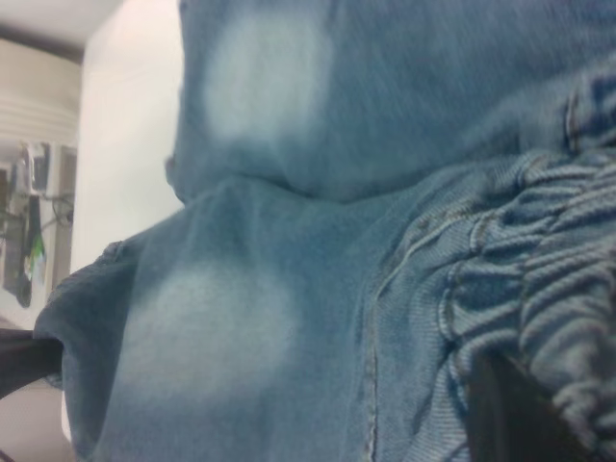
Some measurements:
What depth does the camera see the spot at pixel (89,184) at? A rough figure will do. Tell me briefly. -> Approximately 86 centimeters.
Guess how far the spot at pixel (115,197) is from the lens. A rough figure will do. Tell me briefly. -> Estimated at 74 centimeters.
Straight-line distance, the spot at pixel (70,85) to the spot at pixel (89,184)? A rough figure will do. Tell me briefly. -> The distance is about 25 centimeters.
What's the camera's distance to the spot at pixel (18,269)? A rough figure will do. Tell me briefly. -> Around 198 centimeters.
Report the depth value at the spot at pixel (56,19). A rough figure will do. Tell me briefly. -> Depth: 93 centimeters.
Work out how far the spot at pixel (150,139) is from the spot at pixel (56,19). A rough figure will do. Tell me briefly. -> The distance is about 42 centimeters.
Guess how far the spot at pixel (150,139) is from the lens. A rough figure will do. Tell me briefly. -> That's 66 centimeters.
